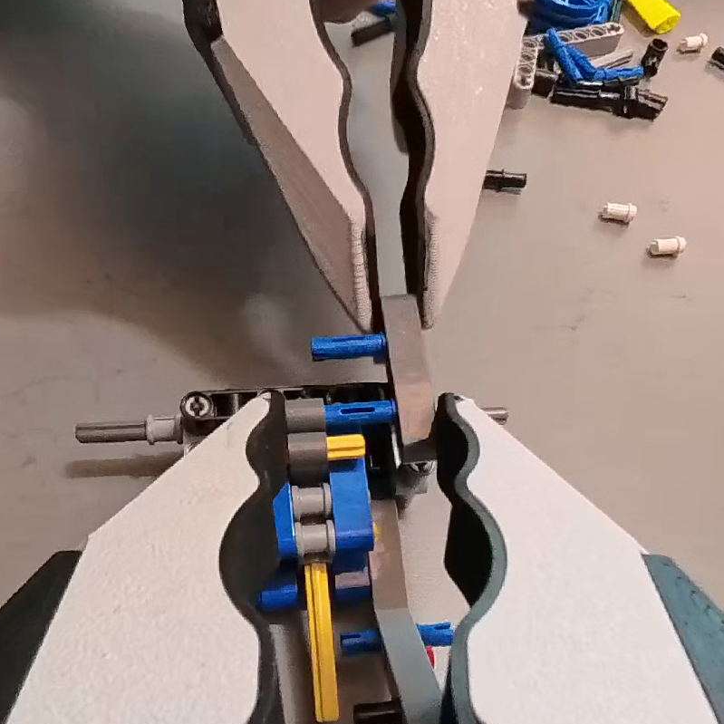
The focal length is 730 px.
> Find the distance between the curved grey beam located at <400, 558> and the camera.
15.8 cm
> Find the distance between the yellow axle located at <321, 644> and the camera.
14.1 cm
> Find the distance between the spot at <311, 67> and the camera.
15.6 cm
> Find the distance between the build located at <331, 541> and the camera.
14.2 cm
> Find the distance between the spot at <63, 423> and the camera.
18.3 cm
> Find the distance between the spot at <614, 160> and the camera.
27.3 cm
